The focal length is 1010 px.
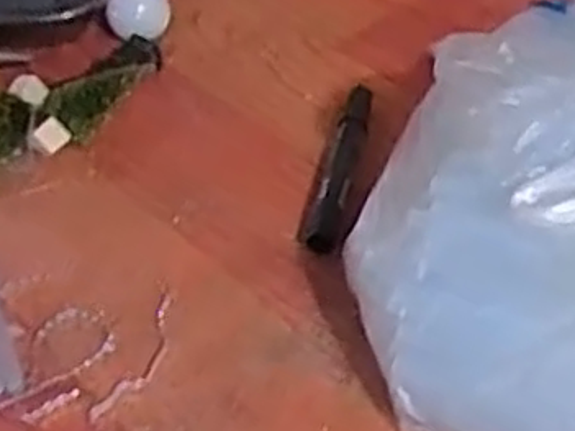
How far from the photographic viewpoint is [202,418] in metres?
0.419

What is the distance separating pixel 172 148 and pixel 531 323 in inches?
10.03

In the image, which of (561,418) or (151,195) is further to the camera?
(151,195)

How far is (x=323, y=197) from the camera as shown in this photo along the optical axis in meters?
0.512

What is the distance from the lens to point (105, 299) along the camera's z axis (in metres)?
0.467

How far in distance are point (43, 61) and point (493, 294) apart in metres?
0.358

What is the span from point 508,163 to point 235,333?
144 mm

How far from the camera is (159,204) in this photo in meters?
0.519

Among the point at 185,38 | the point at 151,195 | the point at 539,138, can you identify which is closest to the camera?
the point at 539,138

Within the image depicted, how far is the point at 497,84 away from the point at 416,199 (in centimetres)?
6.1

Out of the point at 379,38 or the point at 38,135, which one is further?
the point at 379,38

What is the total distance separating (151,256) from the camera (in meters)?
0.492

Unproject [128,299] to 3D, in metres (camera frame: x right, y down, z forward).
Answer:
(-0.072, 0.038, 0.469)

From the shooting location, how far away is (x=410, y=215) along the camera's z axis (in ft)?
1.358

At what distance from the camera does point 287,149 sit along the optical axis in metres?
0.555

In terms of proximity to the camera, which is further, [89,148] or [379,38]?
[379,38]

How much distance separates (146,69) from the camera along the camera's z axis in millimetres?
607

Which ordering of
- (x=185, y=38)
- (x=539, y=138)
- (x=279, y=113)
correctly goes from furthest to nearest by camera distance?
(x=185, y=38) → (x=279, y=113) → (x=539, y=138)

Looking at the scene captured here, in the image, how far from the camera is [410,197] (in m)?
0.419

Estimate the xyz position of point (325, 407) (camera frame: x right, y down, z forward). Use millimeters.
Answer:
(16, 79, 419)

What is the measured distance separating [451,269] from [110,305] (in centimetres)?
16.1

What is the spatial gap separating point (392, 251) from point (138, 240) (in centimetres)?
14.5

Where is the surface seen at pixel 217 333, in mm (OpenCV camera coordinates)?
(-31, 52, 454)
